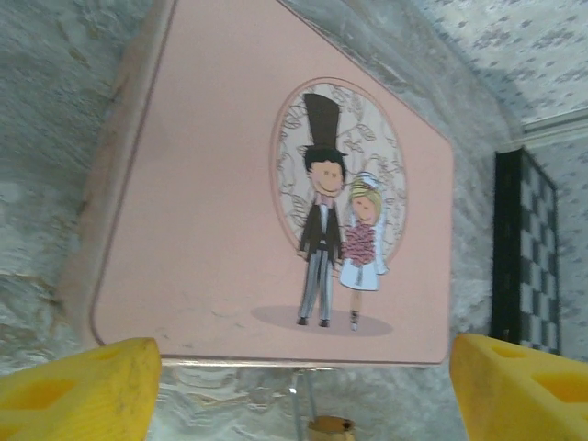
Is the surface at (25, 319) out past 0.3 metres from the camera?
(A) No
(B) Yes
A
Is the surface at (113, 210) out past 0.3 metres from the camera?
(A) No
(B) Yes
A
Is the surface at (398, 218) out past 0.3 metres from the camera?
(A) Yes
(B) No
B
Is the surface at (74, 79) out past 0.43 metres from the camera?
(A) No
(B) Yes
A
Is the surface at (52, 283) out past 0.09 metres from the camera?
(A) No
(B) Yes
B
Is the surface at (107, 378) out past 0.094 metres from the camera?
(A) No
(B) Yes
A
